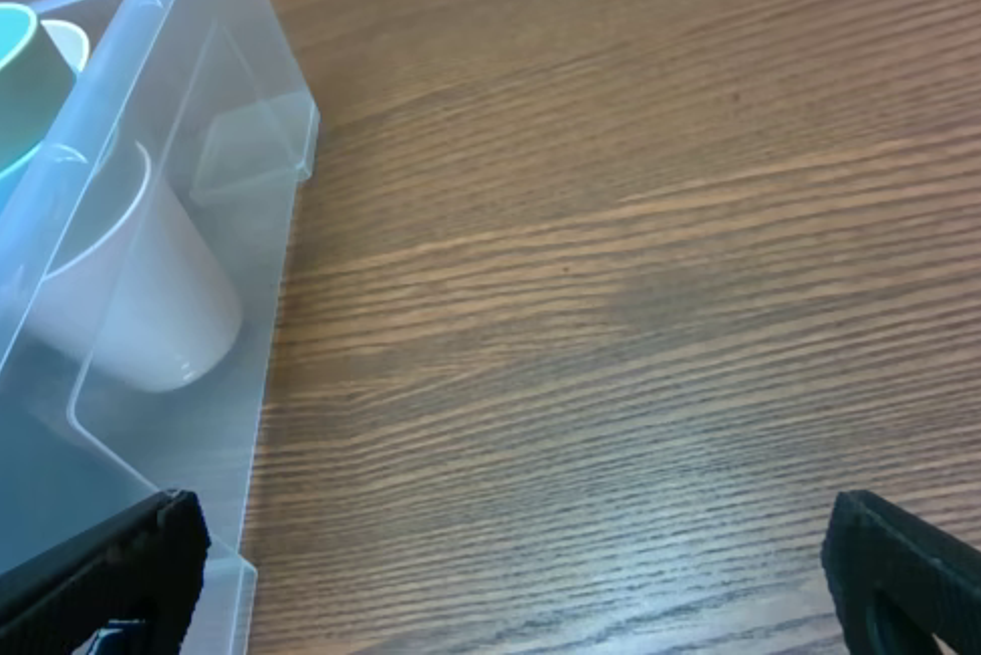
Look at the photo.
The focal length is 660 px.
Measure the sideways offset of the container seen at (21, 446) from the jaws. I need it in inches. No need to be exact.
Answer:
Left by 4 inches.
